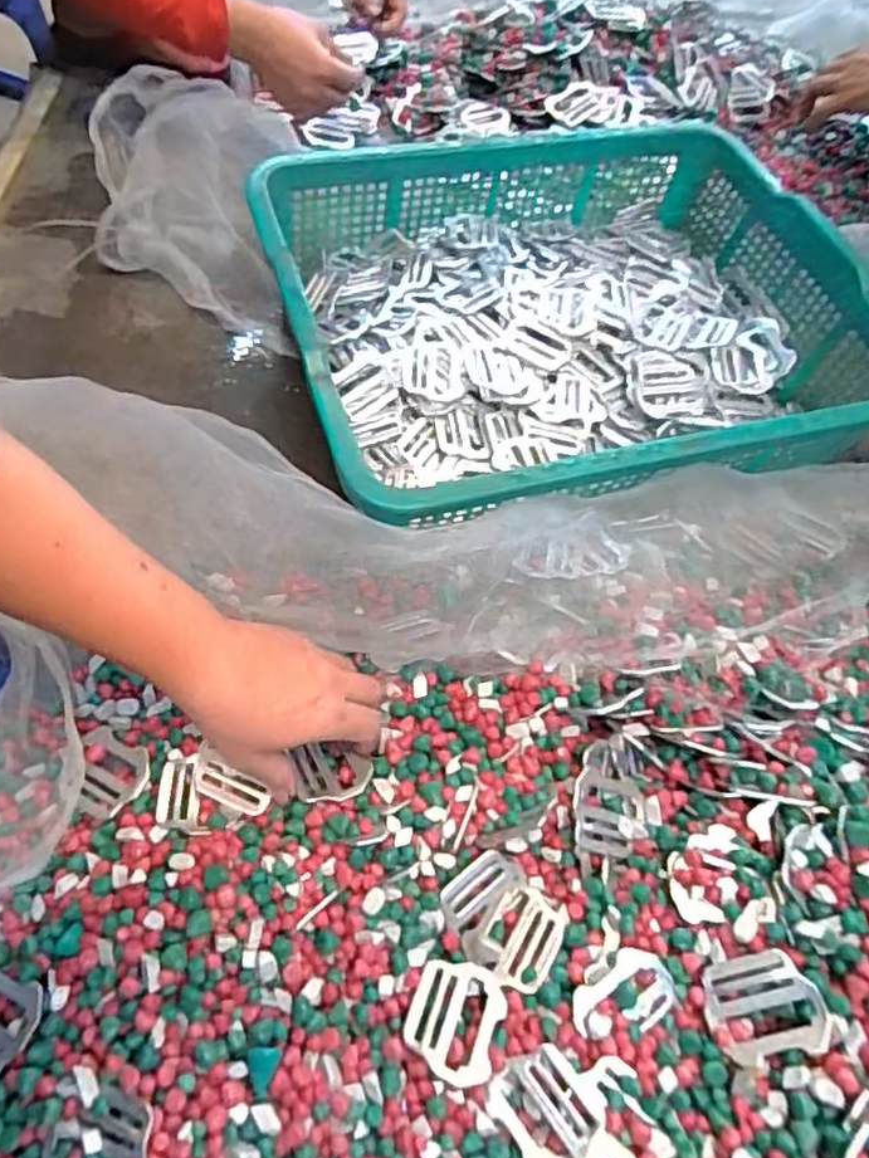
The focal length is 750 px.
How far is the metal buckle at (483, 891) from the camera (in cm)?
44.5
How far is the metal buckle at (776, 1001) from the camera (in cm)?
39.3
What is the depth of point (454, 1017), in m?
0.400
